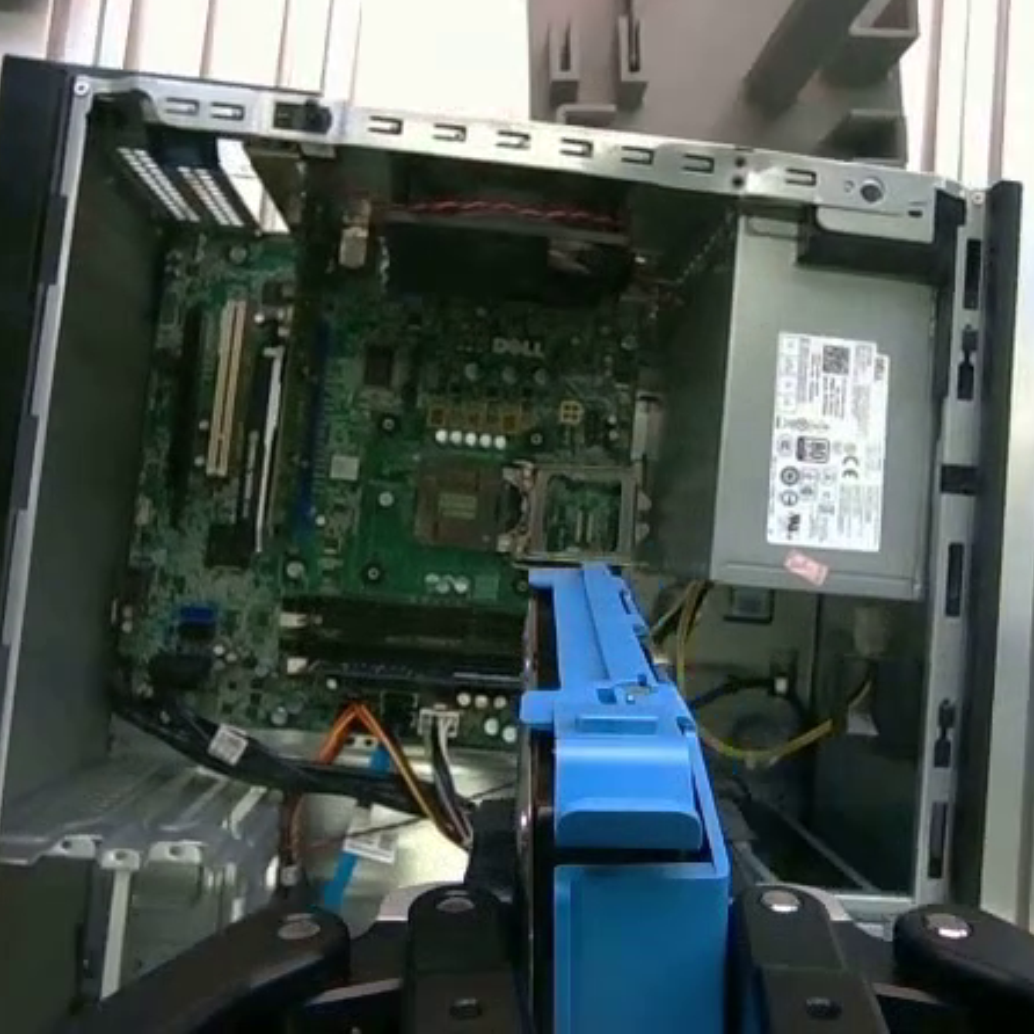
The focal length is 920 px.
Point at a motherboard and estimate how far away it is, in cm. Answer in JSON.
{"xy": [369, 448], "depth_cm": 46.4}
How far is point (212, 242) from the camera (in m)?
0.463
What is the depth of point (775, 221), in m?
0.341
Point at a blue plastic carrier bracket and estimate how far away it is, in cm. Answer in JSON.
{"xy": [636, 835], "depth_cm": 11.8}
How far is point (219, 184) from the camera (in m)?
0.401
